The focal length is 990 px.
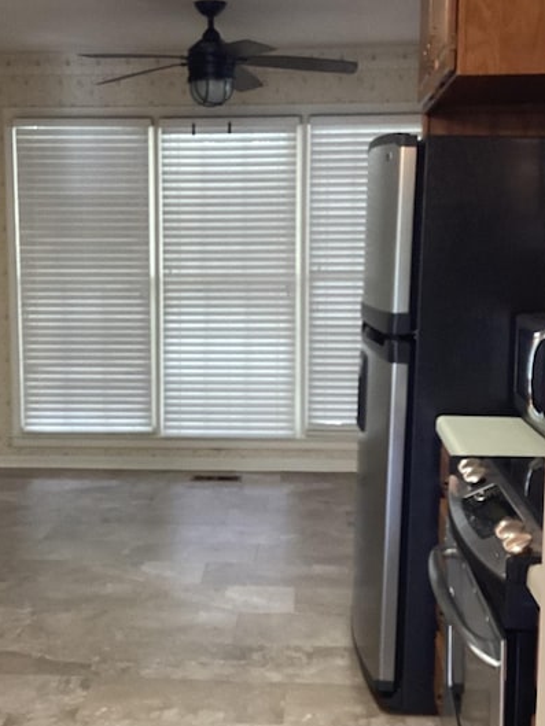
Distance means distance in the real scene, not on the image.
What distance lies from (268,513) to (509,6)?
3143mm

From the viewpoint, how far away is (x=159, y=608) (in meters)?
3.86

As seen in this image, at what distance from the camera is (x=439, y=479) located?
2934mm

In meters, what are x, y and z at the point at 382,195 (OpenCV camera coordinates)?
(0.33, -0.51, 3.00)

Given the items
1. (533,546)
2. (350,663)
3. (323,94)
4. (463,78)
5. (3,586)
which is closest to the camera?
(533,546)

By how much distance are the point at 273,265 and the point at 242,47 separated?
6.13 feet

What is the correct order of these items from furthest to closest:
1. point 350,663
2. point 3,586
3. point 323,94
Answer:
point 323,94 > point 3,586 > point 350,663

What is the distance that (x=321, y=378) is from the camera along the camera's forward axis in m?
6.08

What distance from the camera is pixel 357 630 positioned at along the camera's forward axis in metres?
3.36

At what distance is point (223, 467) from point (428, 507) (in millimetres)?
3313

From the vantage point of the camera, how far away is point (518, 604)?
5.76ft

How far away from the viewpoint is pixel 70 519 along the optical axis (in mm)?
5071

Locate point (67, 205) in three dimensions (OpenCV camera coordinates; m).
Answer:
(-1.25, -0.97, 6.01)

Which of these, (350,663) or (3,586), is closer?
(350,663)

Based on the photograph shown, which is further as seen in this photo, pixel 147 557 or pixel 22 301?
pixel 22 301

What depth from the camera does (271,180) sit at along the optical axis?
19.5 ft

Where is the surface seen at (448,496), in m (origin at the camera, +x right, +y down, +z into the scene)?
(0.44, 0.34, 2.51)

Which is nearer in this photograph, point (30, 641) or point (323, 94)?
point (30, 641)

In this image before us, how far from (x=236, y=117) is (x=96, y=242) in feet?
3.73

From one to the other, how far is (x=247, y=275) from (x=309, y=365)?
673 millimetres

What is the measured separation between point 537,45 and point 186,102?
3557 millimetres

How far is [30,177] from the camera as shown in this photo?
19.7ft

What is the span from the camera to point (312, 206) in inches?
235
